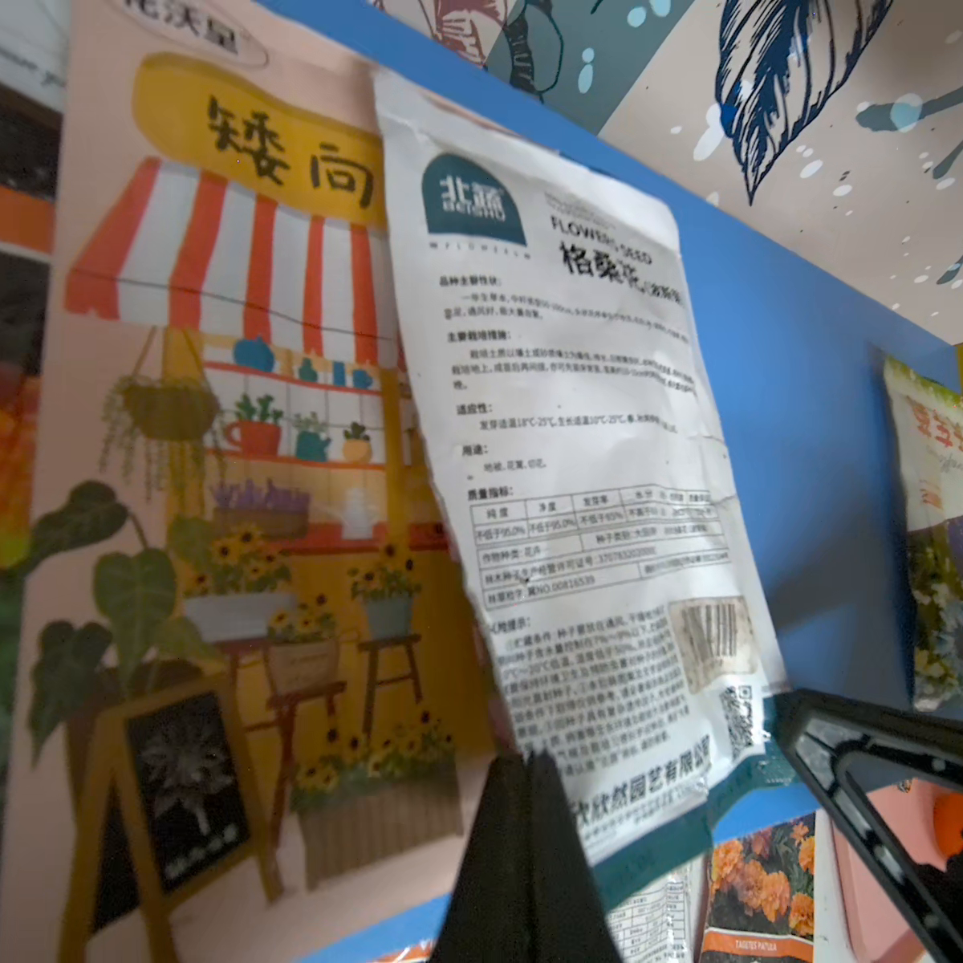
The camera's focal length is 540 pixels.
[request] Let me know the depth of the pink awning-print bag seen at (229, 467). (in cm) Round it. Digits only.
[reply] 10
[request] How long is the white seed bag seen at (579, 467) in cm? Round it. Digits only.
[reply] 16
